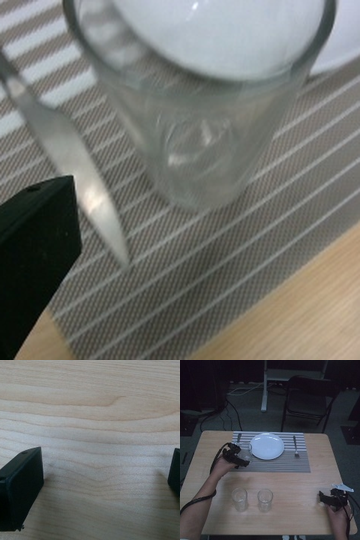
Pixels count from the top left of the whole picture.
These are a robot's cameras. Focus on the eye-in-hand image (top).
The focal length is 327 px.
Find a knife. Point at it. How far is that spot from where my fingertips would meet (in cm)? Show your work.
Where the fingertips would meet: at (231, 201), depth ~ 11.4 cm
Knife: at (59, 141), depth ~ 17.8 cm
Forward = object depth - fingertip depth = 17.8 - 11.4 = 6.4 cm
Right of the fingertips ~ -8.9 cm
Down from the fingertips ~ -2.9 cm
Total distance = sqrt(forward**2 + right**2 + down**2) = sqrt(6.4**2 + (-8.9)**2 + (-2.9)**2) = 11.3 cm
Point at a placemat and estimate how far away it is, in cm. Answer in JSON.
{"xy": [335, 135], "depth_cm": 18.2}
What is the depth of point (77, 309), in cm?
15.4
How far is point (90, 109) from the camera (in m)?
0.186
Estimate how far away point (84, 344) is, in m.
0.150
